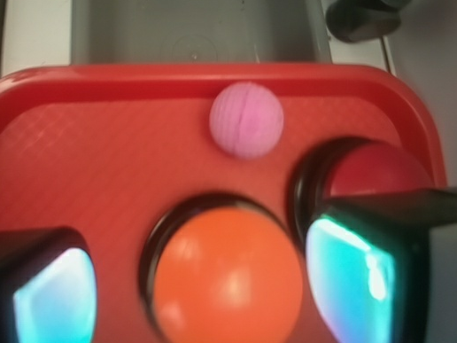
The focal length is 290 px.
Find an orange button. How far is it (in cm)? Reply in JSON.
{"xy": [227, 277], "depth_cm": 12.9}
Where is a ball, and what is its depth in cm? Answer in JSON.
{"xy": [245, 119], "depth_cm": 14.3}
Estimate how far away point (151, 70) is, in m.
0.165
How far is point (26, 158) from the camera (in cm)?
15.8
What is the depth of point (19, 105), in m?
0.159
